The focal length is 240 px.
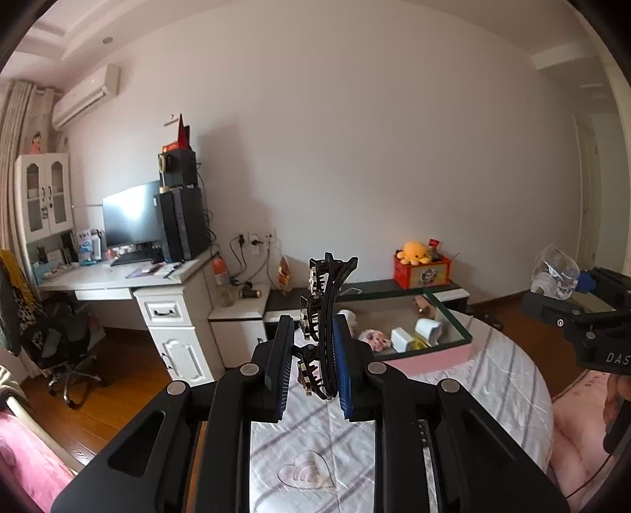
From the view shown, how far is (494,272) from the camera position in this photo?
5.137ft

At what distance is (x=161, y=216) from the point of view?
3.369 ft

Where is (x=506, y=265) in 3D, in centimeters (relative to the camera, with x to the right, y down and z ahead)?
(166.8, 4.8, 155.5)

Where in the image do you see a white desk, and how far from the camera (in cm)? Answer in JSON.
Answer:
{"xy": [118, 276], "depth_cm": 99.3}

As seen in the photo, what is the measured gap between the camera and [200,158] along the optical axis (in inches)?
50.68

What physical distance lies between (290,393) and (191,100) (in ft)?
5.446

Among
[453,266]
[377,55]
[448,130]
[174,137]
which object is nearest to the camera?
[174,137]

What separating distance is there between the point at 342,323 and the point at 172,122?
1389 mm

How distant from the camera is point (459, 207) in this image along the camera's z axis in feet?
4.661

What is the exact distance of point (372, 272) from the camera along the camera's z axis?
4.978ft

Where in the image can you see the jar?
[556,272]

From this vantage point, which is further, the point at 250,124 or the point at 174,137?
the point at 250,124

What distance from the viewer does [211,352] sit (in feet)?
3.700

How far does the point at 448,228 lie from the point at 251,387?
5.609 ft

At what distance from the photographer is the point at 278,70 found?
1.159 m

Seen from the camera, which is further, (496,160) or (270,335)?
(496,160)

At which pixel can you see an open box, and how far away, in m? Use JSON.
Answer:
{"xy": [450, 357], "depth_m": 0.350}

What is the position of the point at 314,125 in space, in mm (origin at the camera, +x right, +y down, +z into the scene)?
(33, -782, 1269)

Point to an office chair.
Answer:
(67,355)

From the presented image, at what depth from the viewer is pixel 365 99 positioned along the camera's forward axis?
48.32 inches

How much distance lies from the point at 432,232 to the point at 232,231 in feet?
4.211
